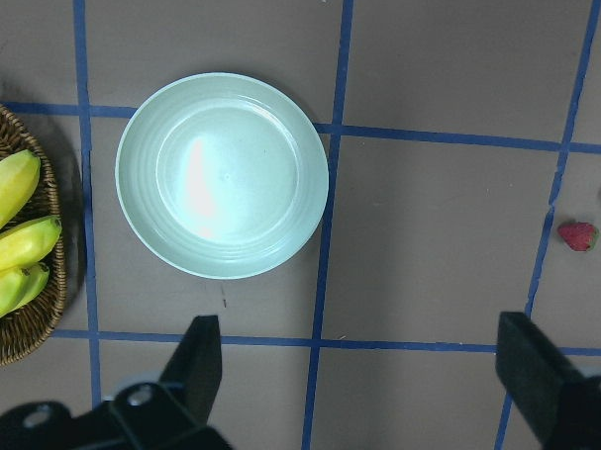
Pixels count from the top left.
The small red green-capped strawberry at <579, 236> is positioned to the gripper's right.
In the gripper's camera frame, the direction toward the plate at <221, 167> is up.
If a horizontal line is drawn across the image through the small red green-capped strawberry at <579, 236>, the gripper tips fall below it.
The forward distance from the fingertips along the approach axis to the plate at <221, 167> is 303 millimetres.
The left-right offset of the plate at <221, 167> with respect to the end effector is 120 millimetres left.
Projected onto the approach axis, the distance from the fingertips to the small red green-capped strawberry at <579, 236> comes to 323 millimetres.
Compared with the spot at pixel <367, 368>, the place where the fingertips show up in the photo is higher.
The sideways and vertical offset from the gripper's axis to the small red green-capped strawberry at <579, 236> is 246 millimetres right and 54 millimetres down.
